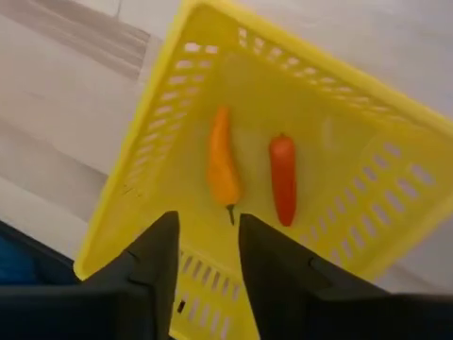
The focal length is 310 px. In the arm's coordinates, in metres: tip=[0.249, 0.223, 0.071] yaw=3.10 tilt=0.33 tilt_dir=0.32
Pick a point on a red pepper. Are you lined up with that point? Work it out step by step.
Red pepper: at (283, 178)
Spot straight below the gripper: (241, 150)
Gap right in the image ≈ 0.023 m
Gap up in the image ≈ -0.008 m
Image right, in the arm's axes = (cos(yaw), sin(yaw)) = (cos(3.10), sin(3.10)) = (-0.999, 0.042)
Image up, in the arm's axes = (-sin(yaw), cos(yaw)) = (-0.042, -0.999)
Move = gap right * image right + gap up * image up = 0.023 * (-0.999, 0.042) + (-0.008) * (-0.042, -0.999) = (-0.023, 0.009) m
Goal = tip + move = (0.249, 0.223) + (-0.023, 0.009) = (0.226, 0.232) m
Distance to move = sqrt((-0.023)^2 + 0.009^2) = 0.025 m
Lined up (within 0.02 m)? 0.025 >= 0.02, so no
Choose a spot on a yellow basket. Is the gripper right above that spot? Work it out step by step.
Yellow basket: at (162, 123)
Spot straight below the gripper: (241, 150)
Gap right in the image ≈ -0.034 m
Gap up in the image ≈ 0.021 m
Image right, in the arm's axes = (cos(yaw), sin(yaw)) = (cos(3.10), sin(3.10)) = (-0.999, 0.042)
Image up, in the arm's axes = (-sin(yaw), cos(yaw)) = (-0.042, -0.999)
Move = gap right * image right + gap up * image up = -0.034 * (-0.999, 0.042) + 0.021 * (-0.042, -0.999) = (0.033, -0.022) m
Goal = tip + move = (0.249, 0.223) + (0.033, -0.022) = (0.282, 0.201) m
Distance to move = sqrt(0.033^2 + (-0.022)^2) = 0.040 m
Lined up (within 0.02 m)? 0.040 >= 0.02, so no
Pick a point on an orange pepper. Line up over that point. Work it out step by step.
Orange pepper: at (222, 162)
Spot straight below the gripper: (241, 150)
Gap right in the image ≈ -0.009 m
Gap up in the image ≈ -0.005 m
Image right, in the arm's axes = (cos(yaw), sin(yaw)) = (cos(3.10), sin(3.10)) = (-0.999, 0.042)
Image up, in the arm's axes = (-sin(yaw), cos(yaw)) = (-0.042, -0.999)
Move = gap right * image right + gap up * image up = -0.009 * (-0.999, 0.042) + (-0.005) * (-0.042, -0.999) = (0.009, 0.005) m
Goal = tip + move = (0.249, 0.223) + (0.009, 0.005) = (0.258, 0.228) m
Distance to move = sqrt(0.009^2 + 0.005^2) = 0.010 m
Lined up to begin with (within 0.02 m)? 0.010 < 0.02, so yes
